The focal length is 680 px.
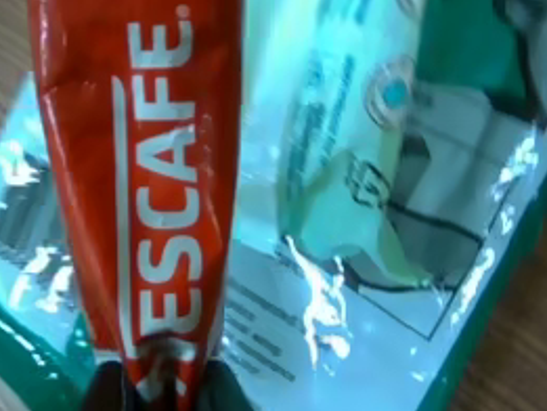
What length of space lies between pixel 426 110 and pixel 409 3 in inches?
1.37

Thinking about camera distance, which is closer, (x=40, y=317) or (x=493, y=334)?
(x=493, y=334)

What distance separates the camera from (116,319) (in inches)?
3.25

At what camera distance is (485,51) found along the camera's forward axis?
0.14 metres

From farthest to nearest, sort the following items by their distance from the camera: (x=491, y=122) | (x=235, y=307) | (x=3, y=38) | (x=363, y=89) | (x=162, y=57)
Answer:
(x=3, y=38) > (x=235, y=307) > (x=491, y=122) > (x=363, y=89) > (x=162, y=57)

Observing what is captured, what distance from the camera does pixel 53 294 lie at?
181 millimetres

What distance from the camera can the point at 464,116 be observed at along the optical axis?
145 mm

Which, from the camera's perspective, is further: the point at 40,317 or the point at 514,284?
the point at 40,317

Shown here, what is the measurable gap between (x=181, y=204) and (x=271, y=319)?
8.7 cm

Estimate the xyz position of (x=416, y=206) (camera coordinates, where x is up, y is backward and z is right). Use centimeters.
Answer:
(0.0, -14.9, 2.9)

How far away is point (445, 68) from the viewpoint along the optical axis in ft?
0.48

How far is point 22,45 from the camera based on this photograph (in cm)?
20.5

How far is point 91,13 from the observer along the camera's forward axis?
0.252 feet

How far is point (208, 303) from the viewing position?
8.4cm

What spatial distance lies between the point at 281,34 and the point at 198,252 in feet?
0.20

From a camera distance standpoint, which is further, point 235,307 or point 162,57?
point 235,307

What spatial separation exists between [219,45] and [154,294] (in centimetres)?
3.1

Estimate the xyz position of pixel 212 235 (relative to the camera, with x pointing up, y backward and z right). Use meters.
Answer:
(-0.004, -0.083, -0.008)

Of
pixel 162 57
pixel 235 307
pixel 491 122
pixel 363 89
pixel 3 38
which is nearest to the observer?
pixel 162 57

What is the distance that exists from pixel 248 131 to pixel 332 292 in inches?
1.79

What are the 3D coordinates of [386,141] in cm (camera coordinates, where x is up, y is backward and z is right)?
(1.1, -12.3, 1.9)

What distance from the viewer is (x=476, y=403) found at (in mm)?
158
